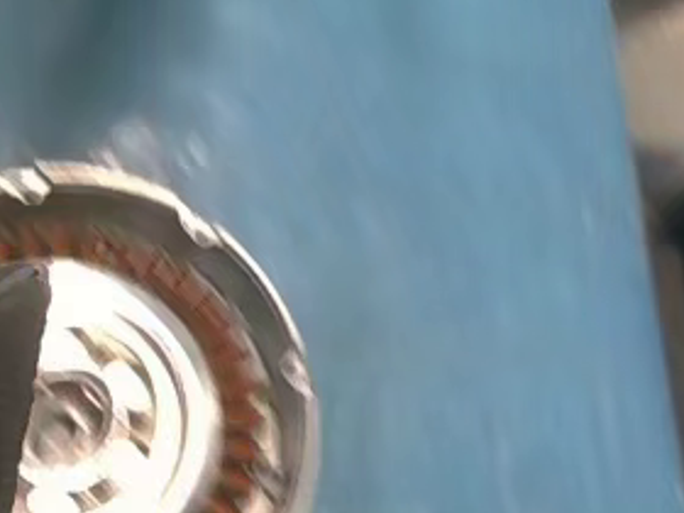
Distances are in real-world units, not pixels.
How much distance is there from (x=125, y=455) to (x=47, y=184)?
0.173 ft

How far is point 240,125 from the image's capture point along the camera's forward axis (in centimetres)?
23.5

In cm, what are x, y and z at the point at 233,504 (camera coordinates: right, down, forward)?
(-2.0, 4.6, 17.9)

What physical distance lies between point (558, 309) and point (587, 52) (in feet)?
0.249

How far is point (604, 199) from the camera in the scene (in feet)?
0.859

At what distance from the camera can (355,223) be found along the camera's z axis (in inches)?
9.34

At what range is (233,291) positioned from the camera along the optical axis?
0.187m

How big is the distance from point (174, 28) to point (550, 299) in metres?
0.116

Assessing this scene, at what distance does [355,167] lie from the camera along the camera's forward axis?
241 mm

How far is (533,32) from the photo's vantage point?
269 millimetres

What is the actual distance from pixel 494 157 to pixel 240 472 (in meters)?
0.115

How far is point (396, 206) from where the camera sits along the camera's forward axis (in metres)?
0.242

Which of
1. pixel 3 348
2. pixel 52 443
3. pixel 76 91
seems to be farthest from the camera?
pixel 76 91

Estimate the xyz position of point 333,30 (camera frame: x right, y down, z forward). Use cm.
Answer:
(-0.2, -5.9, 25.0)

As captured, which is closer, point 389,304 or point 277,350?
point 277,350

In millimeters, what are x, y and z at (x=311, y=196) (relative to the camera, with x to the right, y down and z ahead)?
(-8, -15, 236)

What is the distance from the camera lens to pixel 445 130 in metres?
0.252

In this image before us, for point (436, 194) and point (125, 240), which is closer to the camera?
point (125, 240)

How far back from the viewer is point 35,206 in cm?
17.9

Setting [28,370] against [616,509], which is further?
[616,509]

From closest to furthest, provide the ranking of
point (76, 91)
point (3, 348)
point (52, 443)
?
1. point (3, 348)
2. point (52, 443)
3. point (76, 91)

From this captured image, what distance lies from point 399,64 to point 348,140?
0.027 metres

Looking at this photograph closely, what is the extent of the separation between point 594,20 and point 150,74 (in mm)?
129
